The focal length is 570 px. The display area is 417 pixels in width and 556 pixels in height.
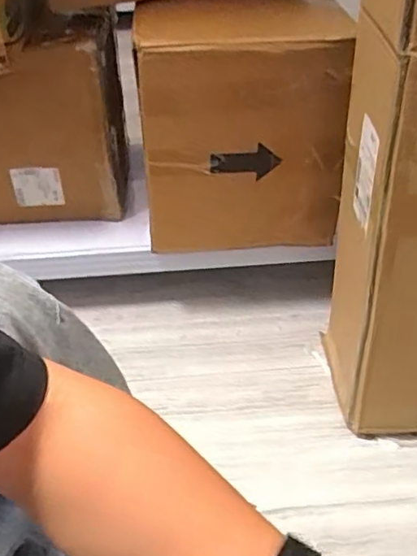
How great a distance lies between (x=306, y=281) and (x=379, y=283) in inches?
16.70

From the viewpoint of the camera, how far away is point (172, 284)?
3.630ft

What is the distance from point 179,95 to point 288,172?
20.1cm

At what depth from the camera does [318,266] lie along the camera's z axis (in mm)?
1079

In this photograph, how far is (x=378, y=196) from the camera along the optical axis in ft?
2.02

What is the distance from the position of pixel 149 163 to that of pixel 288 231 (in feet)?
0.83

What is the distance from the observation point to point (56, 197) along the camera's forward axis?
3.206 ft

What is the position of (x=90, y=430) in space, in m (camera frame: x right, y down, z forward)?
(-0.060, 0.078, 0.293)

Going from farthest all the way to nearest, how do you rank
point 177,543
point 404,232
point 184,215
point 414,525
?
point 184,215, point 414,525, point 404,232, point 177,543

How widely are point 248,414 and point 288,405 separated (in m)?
0.07

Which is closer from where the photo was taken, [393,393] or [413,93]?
[413,93]

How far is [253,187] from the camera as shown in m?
0.87

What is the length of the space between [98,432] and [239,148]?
601 mm

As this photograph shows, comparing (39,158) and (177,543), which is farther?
(39,158)

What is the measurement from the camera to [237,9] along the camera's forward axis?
2.553 ft

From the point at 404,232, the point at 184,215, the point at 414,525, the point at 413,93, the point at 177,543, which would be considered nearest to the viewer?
the point at 177,543

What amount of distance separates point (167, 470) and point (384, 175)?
42.0cm

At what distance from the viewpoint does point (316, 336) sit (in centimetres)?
98.7

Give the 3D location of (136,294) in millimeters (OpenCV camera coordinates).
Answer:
(-138, 32, 1092)

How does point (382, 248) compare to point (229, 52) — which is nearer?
point (382, 248)

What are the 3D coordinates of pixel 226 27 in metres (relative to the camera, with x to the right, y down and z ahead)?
(0.024, -0.330, 0.749)

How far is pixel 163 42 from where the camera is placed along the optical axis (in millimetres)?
734

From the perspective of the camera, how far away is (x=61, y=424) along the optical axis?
11.50 inches
